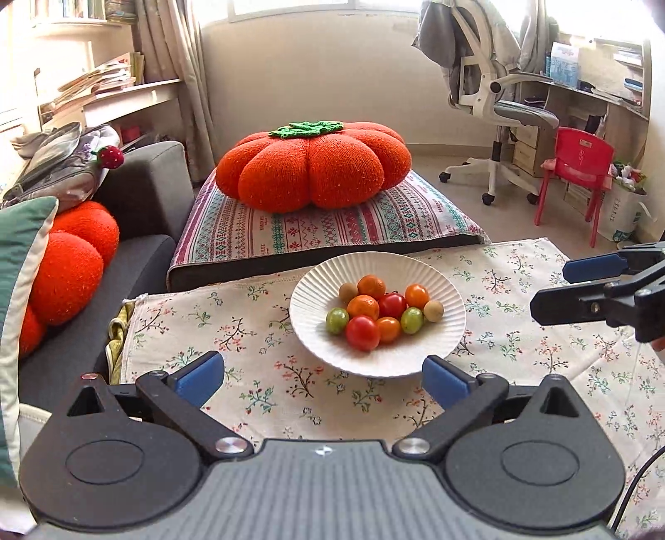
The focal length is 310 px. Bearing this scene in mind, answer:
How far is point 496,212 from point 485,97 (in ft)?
1.829

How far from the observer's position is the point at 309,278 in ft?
1.349

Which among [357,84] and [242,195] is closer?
[242,195]

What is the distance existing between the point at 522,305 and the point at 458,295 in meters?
0.136

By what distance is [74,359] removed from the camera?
314 millimetres

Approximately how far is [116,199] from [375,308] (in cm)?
55.4

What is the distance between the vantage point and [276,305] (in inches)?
16.86

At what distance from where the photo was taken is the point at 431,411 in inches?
11.59

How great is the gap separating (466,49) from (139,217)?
1506mm

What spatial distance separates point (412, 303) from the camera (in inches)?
14.75

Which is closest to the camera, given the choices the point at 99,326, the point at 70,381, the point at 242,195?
the point at 70,381

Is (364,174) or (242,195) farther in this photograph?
(242,195)

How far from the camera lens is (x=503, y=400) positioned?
77 mm

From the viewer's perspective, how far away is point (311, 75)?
5.527ft

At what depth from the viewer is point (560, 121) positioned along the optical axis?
143.5cm

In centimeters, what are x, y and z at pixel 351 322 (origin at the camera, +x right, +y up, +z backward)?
(3.0, -4.2, -33.5)

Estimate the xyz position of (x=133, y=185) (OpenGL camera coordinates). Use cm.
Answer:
(-38.4, 20.0, -51.8)
